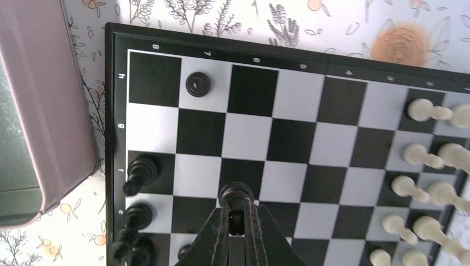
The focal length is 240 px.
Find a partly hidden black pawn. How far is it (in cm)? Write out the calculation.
Pixel: (198, 80)
Edge pixels: (185, 84), (210, 84)
Apparent size = 210 - 185 = 25 px
Actual size ≈ 1.5 cm
Depth = focal length × actual size / apparent size = 240 × 1.5 / 25 = 14.4 cm
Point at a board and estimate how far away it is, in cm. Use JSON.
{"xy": [299, 128], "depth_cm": 16.8}
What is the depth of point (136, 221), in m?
0.16
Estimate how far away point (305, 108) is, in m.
0.17
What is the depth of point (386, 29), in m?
0.17
